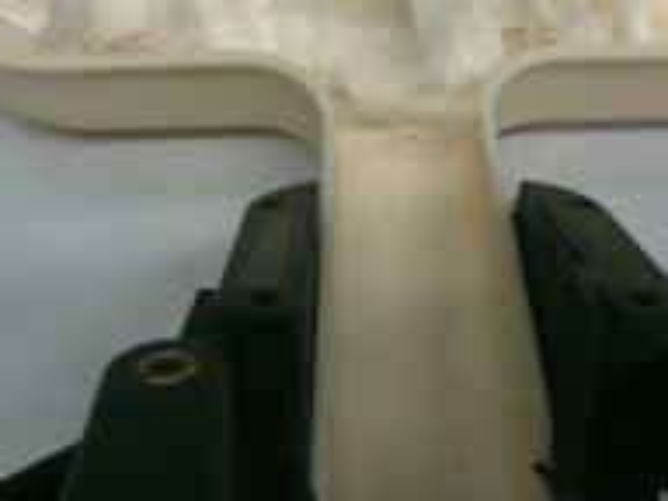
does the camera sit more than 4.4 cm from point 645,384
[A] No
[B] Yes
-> B
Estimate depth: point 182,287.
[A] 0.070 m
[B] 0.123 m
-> B
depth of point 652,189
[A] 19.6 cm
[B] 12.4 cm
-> B
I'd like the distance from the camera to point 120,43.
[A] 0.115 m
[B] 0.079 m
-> A
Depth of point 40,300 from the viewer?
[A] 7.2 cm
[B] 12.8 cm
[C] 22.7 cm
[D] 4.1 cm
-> B
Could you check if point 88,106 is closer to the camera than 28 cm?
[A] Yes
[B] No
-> A
